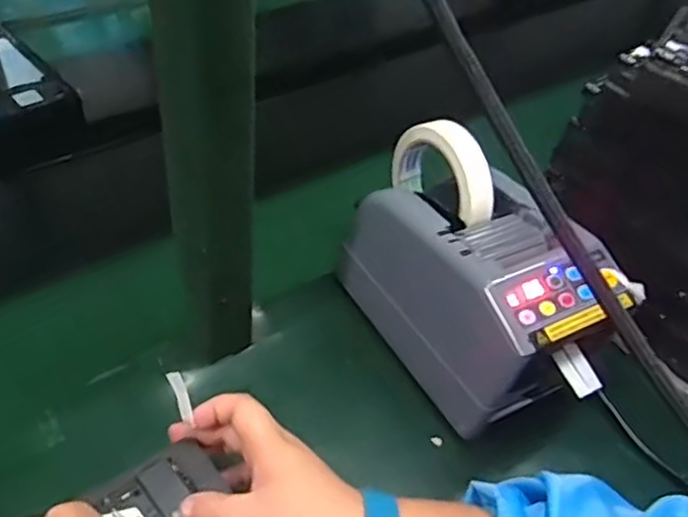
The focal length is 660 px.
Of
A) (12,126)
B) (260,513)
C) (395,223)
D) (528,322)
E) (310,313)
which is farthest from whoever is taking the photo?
(12,126)

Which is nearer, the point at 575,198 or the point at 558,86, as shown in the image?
the point at 575,198

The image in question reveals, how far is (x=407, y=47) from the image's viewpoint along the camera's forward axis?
4.915 feet

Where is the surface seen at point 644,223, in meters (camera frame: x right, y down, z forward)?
(0.231, -0.027, 0.516)

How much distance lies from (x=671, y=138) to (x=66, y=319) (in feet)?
1.604

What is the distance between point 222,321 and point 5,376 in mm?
192

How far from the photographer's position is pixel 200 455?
0.402 m

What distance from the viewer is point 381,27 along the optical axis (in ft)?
4.903

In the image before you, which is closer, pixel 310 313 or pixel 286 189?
pixel 310 313

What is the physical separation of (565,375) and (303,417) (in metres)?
0.188

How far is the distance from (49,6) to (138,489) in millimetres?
1233

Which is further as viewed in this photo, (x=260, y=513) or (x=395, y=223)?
(x=395, y=223)

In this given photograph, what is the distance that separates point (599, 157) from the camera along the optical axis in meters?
0.524

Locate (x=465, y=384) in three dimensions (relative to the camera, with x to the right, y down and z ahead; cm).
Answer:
(8.3, 8.6, 45.6)

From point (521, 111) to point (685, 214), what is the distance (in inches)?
46.93

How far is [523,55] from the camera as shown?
5.006 ft

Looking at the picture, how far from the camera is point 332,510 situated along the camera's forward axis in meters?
0.356

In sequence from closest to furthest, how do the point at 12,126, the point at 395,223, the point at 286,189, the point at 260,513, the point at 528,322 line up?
the point at 260,513
the point at 528,322
the point at 395,223
the point at 12,126
the point at 286,189

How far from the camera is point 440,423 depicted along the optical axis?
0.490 m

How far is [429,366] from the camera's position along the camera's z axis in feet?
1.614

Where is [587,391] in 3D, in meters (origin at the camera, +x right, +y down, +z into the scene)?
(0.156, 0.085, 0.428)

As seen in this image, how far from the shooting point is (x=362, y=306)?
558 mm

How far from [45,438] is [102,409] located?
42 mm
